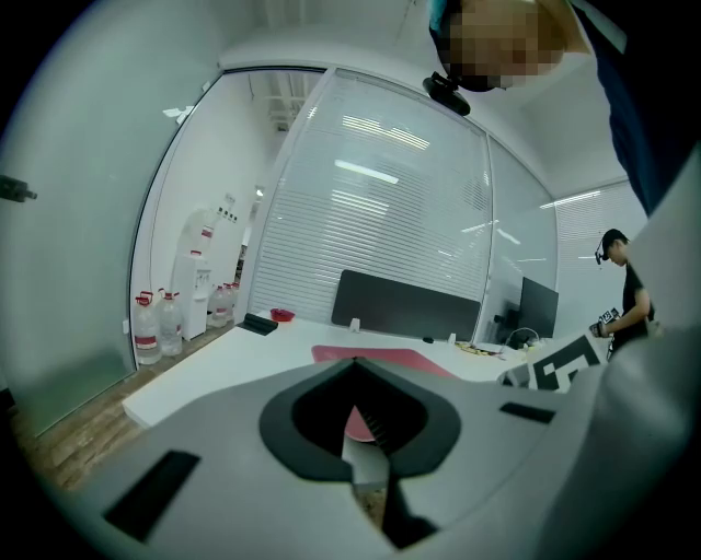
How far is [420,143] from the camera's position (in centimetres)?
76.2

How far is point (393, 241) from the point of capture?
748 mm

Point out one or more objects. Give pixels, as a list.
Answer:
- mat [372,356]
- person [630,290]

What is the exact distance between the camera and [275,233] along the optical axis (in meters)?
0.669

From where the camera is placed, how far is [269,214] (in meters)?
0.659

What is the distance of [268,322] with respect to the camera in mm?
504

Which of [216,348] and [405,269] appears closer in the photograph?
[216,348]

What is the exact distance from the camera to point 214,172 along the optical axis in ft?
4.446

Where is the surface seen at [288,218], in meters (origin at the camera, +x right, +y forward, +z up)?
(-0.278, 0.675, 0.274)

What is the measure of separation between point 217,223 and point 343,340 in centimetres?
219.0

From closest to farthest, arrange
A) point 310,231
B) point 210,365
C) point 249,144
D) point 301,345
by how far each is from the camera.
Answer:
point 210,365, point 301,345, point 310,231, point 249,144

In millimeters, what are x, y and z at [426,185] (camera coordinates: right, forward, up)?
(401, 770, 511)

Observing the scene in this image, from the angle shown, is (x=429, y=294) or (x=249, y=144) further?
(x=249, y=144)

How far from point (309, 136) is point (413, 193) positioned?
0.611 meters

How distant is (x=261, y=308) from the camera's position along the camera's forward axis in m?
0.670

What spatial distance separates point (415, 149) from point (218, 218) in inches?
87.95

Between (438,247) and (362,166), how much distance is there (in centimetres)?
56.2

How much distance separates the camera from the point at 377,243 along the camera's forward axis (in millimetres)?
737
